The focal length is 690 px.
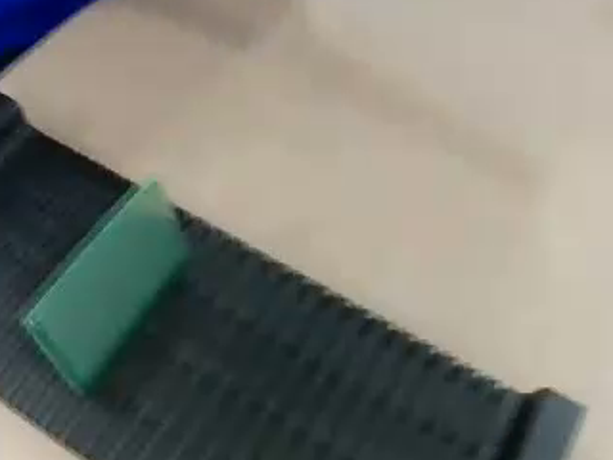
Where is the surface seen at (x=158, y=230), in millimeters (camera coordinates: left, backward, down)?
(92, -424, 0)

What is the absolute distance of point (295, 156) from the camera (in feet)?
1.791

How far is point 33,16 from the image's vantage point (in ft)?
2.186

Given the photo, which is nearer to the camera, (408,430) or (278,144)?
(408,430)

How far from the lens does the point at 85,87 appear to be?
57.0 cm

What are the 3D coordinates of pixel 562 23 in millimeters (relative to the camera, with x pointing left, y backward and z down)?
(-272, -698, -230)

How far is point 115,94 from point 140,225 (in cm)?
20.4

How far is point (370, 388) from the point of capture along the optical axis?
0.415 m

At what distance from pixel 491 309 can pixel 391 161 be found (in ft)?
0.479

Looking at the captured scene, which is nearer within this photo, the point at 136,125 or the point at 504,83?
the point at 136,125

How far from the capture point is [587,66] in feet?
2.164

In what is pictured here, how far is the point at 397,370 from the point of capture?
0.423m

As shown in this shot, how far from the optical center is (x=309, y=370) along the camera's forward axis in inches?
16.50

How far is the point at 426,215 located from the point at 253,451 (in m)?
0.230

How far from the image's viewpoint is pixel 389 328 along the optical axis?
1.444 feet

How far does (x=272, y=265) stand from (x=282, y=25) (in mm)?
279

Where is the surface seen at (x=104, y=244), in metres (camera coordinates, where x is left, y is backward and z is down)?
(0.114, -0.382, 0.006)

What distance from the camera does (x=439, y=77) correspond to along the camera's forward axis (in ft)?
2.027

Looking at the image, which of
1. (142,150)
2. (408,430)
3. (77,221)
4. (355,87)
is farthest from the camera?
(355,87)

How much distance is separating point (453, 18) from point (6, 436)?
555mm

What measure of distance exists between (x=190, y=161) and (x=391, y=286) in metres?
0.182

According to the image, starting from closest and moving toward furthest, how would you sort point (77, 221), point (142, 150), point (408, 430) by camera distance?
point (408, 430) → point (77, 221) → point (142, 150)

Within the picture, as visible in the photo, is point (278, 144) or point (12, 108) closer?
point (12, 108)
